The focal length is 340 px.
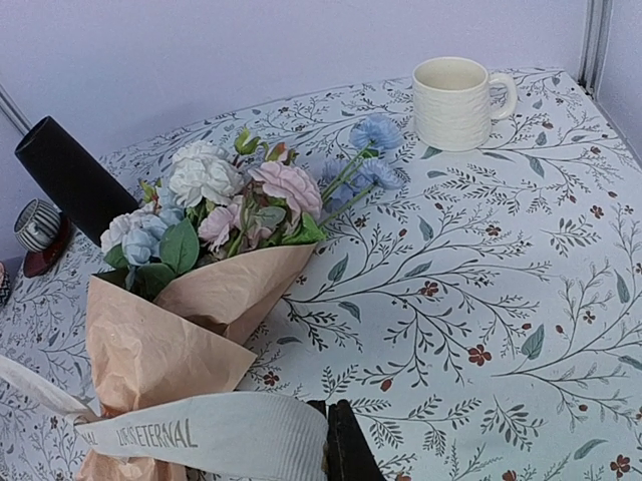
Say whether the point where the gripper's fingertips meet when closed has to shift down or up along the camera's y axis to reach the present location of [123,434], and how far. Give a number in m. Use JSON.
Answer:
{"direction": "down", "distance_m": 0.049}

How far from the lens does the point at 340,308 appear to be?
0.31 m

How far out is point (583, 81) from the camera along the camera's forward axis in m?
0.43

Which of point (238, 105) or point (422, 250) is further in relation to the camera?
point (238, 105)

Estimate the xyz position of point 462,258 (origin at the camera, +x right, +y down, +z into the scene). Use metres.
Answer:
(0.131, 0.019, 0.302)

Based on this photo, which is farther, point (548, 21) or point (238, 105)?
point (238, 105)

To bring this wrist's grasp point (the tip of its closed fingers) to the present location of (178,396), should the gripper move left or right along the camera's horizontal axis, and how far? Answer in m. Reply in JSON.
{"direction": "left", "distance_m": 0.111}

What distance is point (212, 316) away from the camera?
25.0 cm

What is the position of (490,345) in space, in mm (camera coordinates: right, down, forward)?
(137, 88, 248)

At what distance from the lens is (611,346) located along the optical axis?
8.17 inches

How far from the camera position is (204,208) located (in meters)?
0.32

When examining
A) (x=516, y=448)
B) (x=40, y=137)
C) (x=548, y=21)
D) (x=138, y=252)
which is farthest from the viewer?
(x=548, y=21)

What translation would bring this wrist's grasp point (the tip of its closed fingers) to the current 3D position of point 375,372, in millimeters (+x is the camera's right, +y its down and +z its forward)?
(42, 58, 171)

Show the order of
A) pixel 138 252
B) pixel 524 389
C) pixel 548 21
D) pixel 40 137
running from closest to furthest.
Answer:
pixel 524 389, pixel 138 252, pixel 40 137, pixel 548 21

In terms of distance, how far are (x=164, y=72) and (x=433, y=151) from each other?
487 millimetres

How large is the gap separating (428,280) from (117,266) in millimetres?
316

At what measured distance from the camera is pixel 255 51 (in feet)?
1.63

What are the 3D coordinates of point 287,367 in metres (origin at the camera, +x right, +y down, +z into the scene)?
(-0.031, 0.115, 0.288)

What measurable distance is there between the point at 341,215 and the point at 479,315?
180 millimetres

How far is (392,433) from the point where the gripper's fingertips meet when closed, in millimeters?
177

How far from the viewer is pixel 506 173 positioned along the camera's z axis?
0.34 meters

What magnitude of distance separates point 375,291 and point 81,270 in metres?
0.47

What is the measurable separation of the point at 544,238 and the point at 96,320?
1.322ft

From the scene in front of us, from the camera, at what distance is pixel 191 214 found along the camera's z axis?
31.9 cm

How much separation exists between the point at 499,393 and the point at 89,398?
43.7cm

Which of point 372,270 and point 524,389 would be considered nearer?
point 524,389

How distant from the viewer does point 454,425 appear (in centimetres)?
22.0
